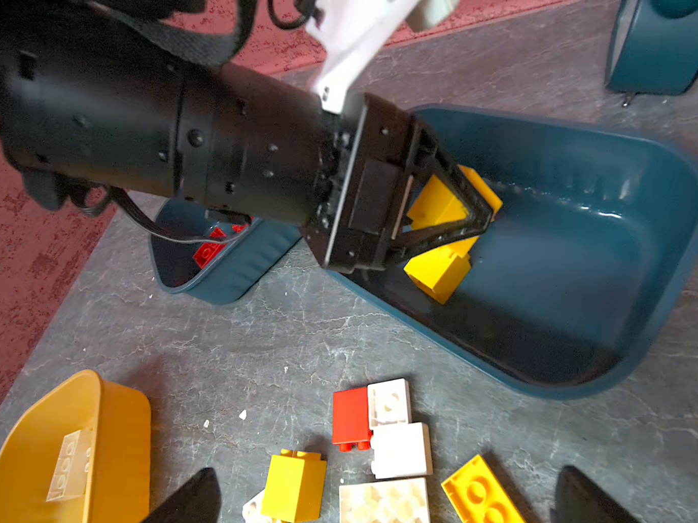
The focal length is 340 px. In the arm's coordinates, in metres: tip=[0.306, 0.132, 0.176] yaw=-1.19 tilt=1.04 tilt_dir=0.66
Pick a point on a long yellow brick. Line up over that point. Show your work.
Long yellow brick: at (495, 521)
Going straight down, the gripper lands at: (480, 493)
Error right in the picture ≈ 0.007 m
Error up in the picture ≈ -0.015 m
Picture right, in the arm's axes = (cos(yaw), sin(yaw)) = (cos(-1.19), sin(-1.19)) = (0.372, -0.928)
Picture up, in the arm's axes = (-sin(yaw), cos(yaw)) = (0.928, 0.372)
Move = error right × picture right + error up × picture up = 0.007 × (0.372, -0.928) + (-0.015) × (0.928, 0.372) = (-0.011, -0.012) m
Goal = tip + move = (0.306, 0.132) + (-0.011, -0.012) = (0.295, 0.120) m
Length of the move = √((-0.011)² + (-0.012)²) = 0.016 m
Lined up before the move (within 0.02 m)? 0.016 < 0.02, so yes
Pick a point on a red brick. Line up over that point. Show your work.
Red brick: at (351, 418)
Going straight down, the gripper lands at: (480, 493)
Error right in the picture ≈ -0.092 m
Error up in the picture ≈ 0.050 m
Picture right, in the arm's axes = (cos(yaw), sin(yaw)) = (cos(-1.19), sin(-1.19)) = (0.372, -0.928)
Picture up, in the arm's axes = (-sin(yaw), cos(yaw)) = (0.928, 0.372)
Move = error right × picture right + error up × picture up = -0.092 × (0.372, -0.928) + 0.050 × (0.928, 0.372) = (0.012, 0.104) m
Goal = tip + move = (0.306, 0.132) + (0.012, 0.104) = (0.318, 0.236) m
Length of the move = √(0.012² + 0.104²) = 0.105 m
Lined up before the move (within 0.02 m)? 0.105 ≥ 0.02, so no
